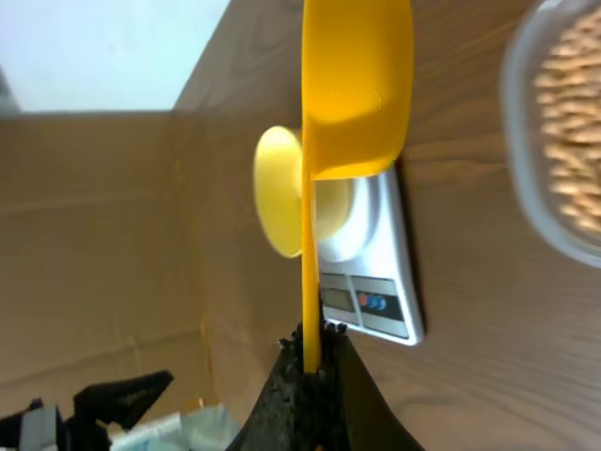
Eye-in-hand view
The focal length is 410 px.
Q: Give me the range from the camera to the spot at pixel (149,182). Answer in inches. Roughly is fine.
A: 42 inches.
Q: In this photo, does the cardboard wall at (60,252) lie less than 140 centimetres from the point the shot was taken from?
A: Yes.
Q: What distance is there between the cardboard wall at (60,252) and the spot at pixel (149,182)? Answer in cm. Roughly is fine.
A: 27 centimetres.
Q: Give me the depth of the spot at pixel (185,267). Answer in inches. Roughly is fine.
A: 43 inches.
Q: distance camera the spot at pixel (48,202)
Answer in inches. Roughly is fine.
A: 38 inches.
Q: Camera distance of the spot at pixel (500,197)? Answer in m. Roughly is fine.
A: 0.27 metres.
